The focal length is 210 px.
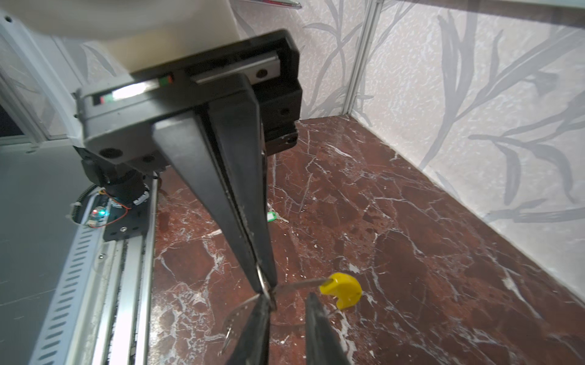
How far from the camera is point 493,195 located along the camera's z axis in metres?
0.498

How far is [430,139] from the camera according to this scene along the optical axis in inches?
24.11

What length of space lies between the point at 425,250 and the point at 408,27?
0.606 m

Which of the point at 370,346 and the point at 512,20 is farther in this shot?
the point at 512,20

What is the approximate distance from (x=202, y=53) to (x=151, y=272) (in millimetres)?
373

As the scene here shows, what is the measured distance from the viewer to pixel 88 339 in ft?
0.915

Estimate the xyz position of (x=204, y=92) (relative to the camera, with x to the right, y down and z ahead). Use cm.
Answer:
(-3.4, -3.7, 8.8)

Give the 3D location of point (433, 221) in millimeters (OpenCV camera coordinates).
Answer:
(346, 82, 479)

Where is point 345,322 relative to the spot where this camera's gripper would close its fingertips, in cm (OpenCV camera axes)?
(9.4, 15.1, 22.5)

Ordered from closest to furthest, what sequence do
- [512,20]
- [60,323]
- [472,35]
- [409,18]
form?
[60,323], [512,20], [472,35], [409,18]

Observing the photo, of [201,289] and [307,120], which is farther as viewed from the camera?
[307,120]

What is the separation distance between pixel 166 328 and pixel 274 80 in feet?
1.145

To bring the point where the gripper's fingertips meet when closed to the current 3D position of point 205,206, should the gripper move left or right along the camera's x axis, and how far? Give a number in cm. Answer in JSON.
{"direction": "left", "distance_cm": 3.2}

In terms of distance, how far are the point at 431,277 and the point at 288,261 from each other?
268mm

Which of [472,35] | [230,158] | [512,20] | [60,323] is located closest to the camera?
[230,158]

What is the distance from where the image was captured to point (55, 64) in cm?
27.5

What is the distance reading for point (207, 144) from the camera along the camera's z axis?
0.085 meters

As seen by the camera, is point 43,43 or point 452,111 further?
point 452,111

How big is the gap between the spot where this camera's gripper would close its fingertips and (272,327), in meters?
0.261

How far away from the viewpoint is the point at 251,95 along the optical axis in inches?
3.52

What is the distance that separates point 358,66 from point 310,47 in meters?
0.216

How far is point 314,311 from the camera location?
0.079 metres

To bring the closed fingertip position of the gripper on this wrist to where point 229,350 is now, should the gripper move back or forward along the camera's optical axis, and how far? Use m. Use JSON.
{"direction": "forward", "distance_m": 0.189}

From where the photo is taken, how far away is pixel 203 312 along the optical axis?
31.3 cm

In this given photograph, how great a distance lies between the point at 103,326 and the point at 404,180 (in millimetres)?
689

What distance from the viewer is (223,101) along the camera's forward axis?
8.7 centimetres

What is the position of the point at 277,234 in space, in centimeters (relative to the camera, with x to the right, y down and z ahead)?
(-1.6, 9.7, 42.2)
